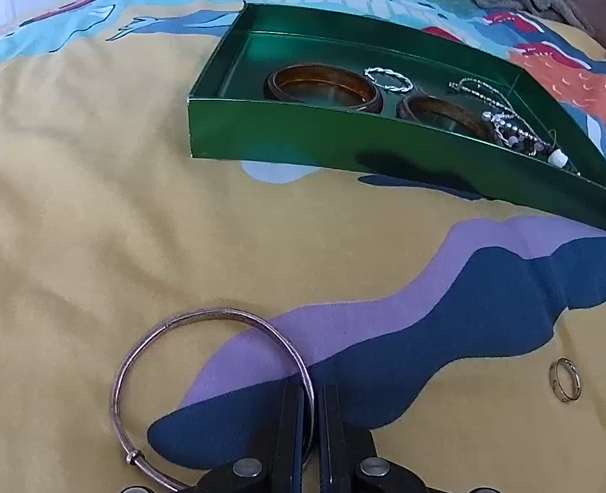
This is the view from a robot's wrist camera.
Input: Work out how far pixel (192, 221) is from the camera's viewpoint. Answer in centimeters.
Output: 15.0
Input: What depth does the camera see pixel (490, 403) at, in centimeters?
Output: 11.0
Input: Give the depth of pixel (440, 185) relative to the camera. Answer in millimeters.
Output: 186
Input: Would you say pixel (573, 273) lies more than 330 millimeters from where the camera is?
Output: No.
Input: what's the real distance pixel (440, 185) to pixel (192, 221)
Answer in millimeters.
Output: 128
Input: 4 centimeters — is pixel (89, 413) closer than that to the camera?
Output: No.
